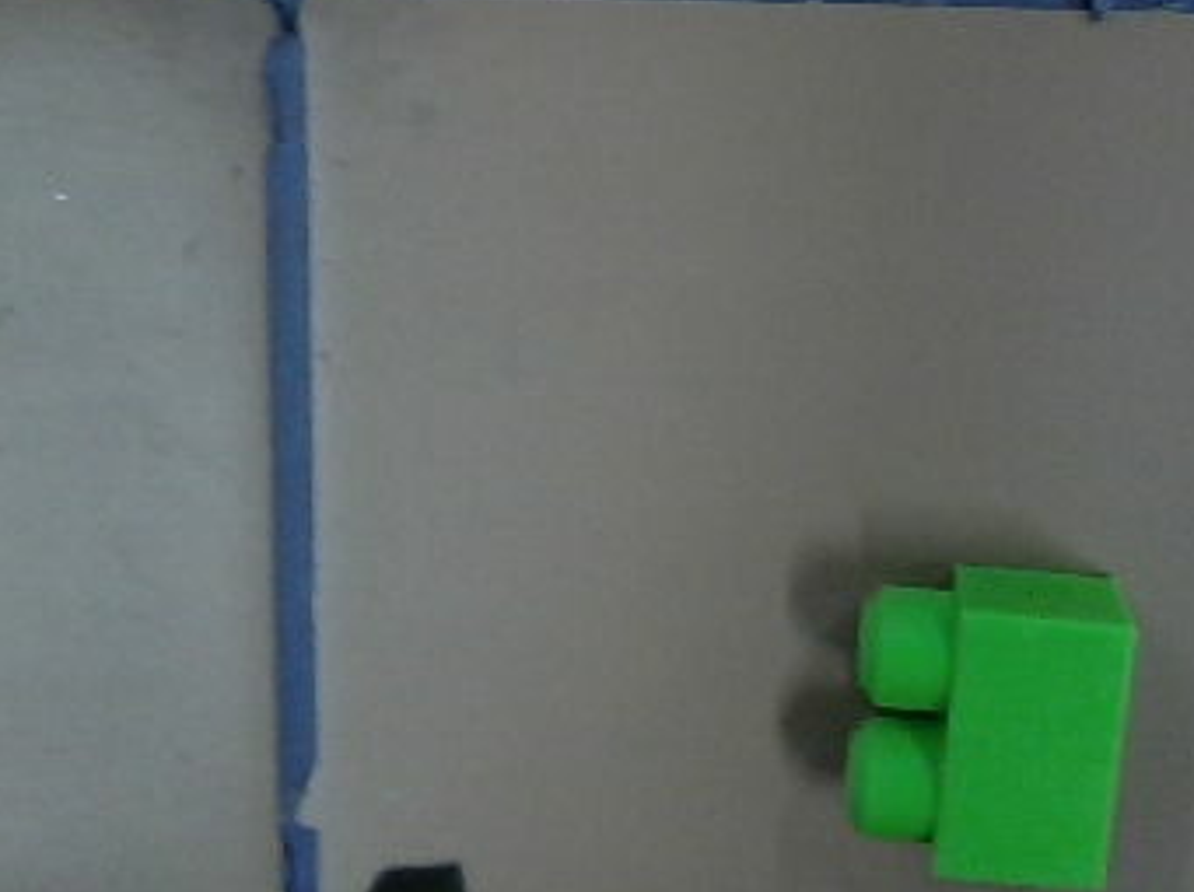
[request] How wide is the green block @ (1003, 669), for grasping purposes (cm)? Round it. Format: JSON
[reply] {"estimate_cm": 5}
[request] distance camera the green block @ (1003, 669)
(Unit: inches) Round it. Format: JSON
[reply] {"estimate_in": 14}
